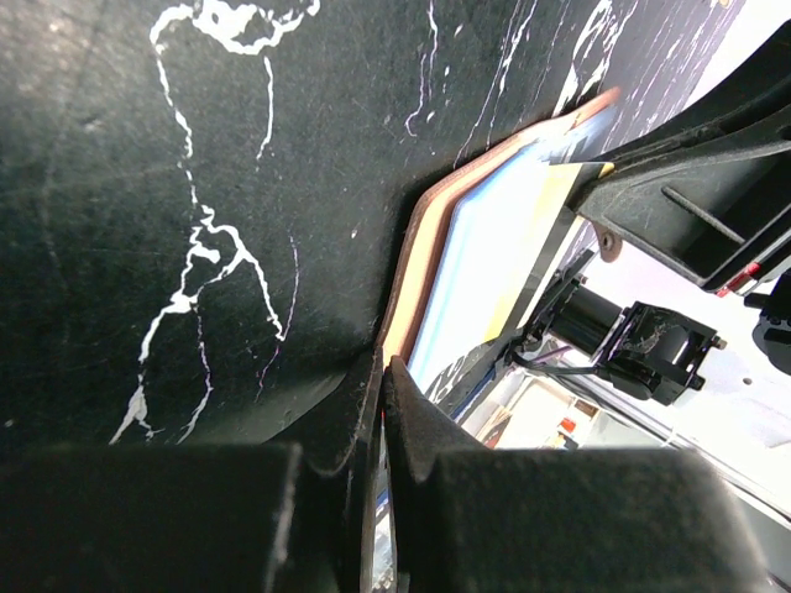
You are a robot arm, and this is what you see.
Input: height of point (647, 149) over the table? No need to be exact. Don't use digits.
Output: Thirty-one millimetres
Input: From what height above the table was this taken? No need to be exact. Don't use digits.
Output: Forty-nine millimetres
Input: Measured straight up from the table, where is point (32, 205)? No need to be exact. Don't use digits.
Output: Zero millimetres
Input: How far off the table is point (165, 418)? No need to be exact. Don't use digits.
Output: Zero millimetres
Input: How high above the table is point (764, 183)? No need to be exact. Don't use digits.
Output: Seventy-four millimetres
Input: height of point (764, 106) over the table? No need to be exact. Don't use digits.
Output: Fifty-eight millimetres
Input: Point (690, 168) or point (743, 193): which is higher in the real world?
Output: Point (743, 193)
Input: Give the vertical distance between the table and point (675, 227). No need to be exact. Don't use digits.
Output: Fifty-five millimetres
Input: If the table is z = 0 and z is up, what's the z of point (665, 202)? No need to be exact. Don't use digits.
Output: Forty-seven millimetres
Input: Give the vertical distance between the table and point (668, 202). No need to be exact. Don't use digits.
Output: Forty-eight millimetres
